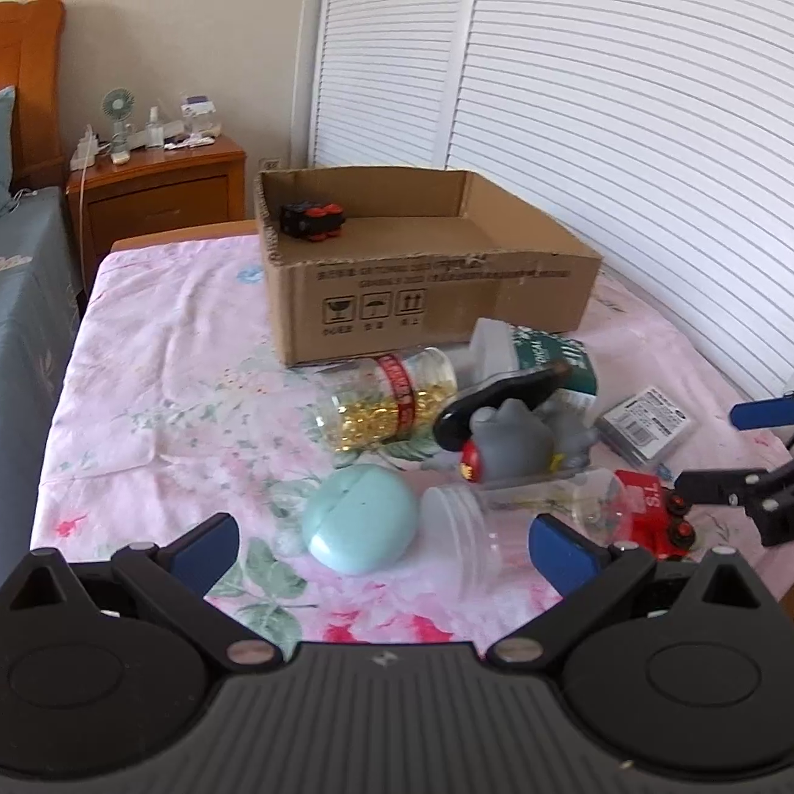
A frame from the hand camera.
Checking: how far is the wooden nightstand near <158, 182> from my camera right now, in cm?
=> approx. 91.5 centimeters
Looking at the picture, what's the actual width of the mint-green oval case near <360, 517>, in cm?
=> approx. 5.1 centimeters
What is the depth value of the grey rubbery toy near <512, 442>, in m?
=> approx. 0.211 meters
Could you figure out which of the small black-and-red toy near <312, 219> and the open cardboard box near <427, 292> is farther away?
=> the small black-and-red toy
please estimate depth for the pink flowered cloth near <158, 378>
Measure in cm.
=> approx. 27.9 centimeters
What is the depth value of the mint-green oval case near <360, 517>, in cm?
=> approx. 19.8 centimeters
